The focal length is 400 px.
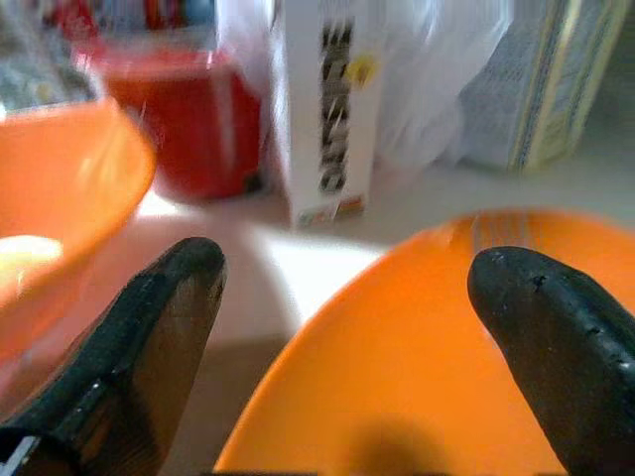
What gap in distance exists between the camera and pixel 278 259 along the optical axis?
208 millimetres

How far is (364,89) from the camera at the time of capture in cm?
17.7

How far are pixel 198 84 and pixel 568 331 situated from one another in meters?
0.189

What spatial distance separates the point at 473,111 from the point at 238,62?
0.460ft

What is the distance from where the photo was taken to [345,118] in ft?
0.602

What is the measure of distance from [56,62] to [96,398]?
0.299 metres

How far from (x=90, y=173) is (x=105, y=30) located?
133mm

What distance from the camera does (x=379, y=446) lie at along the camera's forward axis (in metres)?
0.123

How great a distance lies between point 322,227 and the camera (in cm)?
22.4

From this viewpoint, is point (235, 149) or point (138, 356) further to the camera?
point (235, 149)

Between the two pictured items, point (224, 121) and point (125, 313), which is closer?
point (125, 313)

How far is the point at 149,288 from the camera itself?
7.1 centimetres

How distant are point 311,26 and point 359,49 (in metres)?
0.023

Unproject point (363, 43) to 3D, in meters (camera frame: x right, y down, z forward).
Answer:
(0.019, -0.077, 0.165)

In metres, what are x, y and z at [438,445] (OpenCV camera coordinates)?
(0.037, 0.066, 0.122)

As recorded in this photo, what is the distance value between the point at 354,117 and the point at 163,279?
0.135 m

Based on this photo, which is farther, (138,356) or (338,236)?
(338,236)

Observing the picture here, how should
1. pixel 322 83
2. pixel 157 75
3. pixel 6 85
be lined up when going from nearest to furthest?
1. pixel 322 83
2. pixel 157 75
3. pixel 6 85

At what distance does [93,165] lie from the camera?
193 millimetres

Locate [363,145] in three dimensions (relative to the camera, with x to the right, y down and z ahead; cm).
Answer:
(2.2, -4.2, 19.7)

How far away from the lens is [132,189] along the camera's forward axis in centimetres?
15.8

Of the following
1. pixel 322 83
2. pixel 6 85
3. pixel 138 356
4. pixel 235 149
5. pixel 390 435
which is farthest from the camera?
pixel 6 85

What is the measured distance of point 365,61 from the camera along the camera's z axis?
17.0 cm
